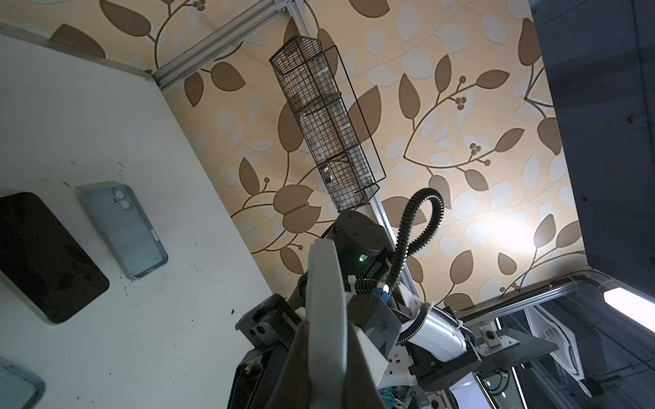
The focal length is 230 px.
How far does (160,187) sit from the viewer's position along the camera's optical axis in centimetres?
48.0

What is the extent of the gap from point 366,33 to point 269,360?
69.7cm

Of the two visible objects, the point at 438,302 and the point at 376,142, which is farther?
the point at 438,302

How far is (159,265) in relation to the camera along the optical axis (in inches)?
16.10

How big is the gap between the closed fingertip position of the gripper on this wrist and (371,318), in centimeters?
5.9

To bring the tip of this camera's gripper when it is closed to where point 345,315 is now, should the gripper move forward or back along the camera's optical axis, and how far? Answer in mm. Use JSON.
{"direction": "back", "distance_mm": 20}

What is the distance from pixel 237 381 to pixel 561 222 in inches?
36.15

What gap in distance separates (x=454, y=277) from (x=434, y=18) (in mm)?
699

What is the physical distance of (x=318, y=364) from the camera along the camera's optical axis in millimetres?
64

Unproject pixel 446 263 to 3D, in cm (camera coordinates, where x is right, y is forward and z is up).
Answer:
(38.1, 72.8, -17.5)

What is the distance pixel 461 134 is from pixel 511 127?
13.2 centimetres

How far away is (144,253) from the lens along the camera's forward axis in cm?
39.1

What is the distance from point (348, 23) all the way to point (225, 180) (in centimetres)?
54.2

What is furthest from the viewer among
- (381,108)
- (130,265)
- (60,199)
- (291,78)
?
(381,108)

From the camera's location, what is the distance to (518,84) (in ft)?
1.976

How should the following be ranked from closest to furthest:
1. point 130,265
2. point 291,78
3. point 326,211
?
point 130,265
point 291,78
point 326,211

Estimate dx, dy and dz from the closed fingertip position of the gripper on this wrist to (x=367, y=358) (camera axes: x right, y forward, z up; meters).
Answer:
(0.025, 0.040, -0.033)

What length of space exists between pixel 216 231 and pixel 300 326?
0.574m

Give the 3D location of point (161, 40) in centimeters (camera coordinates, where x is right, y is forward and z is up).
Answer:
(-38.5, 52.8, 35.7)

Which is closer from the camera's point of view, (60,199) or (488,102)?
(60,199)

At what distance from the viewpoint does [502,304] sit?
2.396ft

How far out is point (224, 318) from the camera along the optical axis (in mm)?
503

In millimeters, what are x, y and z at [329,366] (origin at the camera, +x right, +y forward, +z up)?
(1, 64, -42)

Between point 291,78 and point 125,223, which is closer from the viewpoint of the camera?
point 125,223

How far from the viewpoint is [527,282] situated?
2.387ft

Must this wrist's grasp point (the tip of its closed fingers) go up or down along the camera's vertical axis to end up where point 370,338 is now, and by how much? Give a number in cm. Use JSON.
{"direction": "down", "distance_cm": 2.5}

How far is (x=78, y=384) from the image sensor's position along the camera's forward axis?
0.263 m
